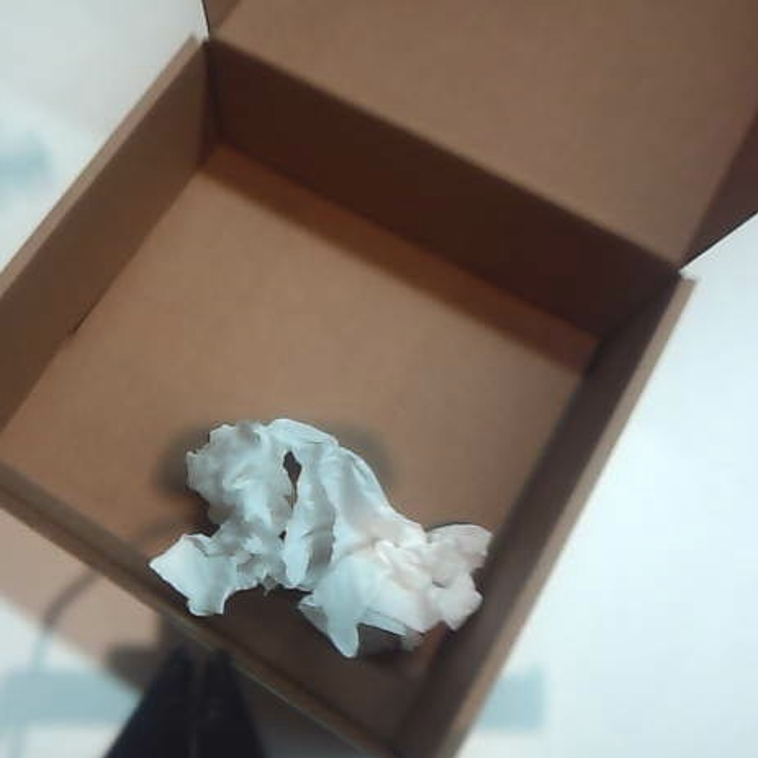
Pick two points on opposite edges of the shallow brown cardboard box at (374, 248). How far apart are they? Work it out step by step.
Real span: about 20.5 cm
Opposite edges: (143, 98), (628, 412)
Span in pixels = sqrt((628 - 143)^2 + (412 - 98)^2) = 578 px
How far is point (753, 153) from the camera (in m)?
0.251
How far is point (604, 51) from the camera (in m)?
0.280
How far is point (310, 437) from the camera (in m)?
0.279
